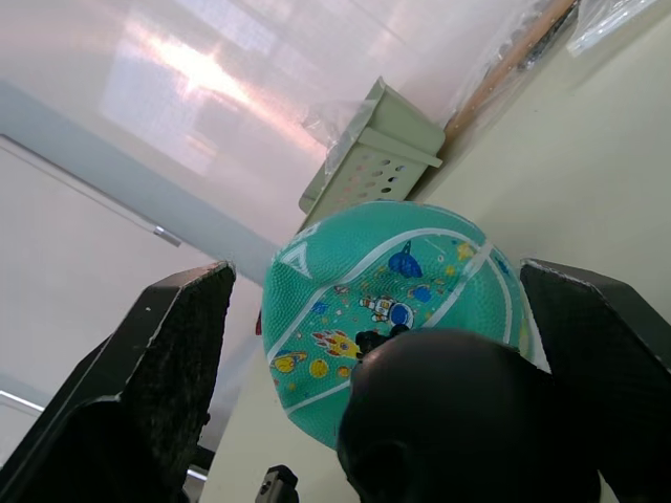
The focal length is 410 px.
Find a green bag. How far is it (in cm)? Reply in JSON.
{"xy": [383, 264], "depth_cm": 22.8}
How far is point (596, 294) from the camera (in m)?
0.071
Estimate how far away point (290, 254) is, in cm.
27.4
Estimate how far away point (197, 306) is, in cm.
7.8
